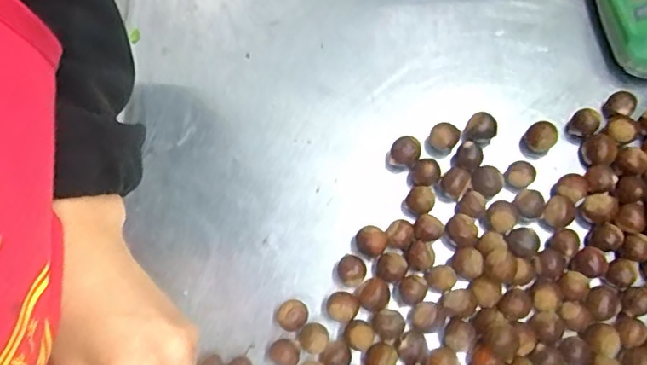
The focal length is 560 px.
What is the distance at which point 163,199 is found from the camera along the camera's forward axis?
457mm

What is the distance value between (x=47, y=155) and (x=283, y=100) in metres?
0.270

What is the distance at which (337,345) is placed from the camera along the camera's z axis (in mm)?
403

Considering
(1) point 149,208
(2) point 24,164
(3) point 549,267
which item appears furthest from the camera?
(1) point 149,208

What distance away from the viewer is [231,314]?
1.404ft

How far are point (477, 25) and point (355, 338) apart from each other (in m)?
0.294

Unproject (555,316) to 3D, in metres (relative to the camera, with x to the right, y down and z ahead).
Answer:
(0.169, 0.097, 0.404)

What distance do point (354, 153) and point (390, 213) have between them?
0.188 feet

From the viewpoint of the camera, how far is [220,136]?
1.536ft

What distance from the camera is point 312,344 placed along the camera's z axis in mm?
404

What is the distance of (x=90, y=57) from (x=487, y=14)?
1.134 feet

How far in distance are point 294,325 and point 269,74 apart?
215mm

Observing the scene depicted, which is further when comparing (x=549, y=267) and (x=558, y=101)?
(x=558, y=101)

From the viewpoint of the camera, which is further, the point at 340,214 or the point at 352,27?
the point at 352,27

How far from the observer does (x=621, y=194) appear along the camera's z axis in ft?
1.418

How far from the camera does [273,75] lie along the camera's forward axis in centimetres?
48.4

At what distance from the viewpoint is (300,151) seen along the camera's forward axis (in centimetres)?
46.0

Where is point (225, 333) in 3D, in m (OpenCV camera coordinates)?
(-0.075, 0.115, 0.426)

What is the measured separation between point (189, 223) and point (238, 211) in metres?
0.041

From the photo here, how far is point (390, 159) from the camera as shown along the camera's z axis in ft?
1.510

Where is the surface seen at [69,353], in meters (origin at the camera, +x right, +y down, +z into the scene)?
(-0.135, 0.091, 0.297)

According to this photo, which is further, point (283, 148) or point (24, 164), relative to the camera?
point (283, 148)

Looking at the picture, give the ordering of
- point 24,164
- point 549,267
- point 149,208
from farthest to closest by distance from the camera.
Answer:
point 149,208 → point 549,267 → point 24,164
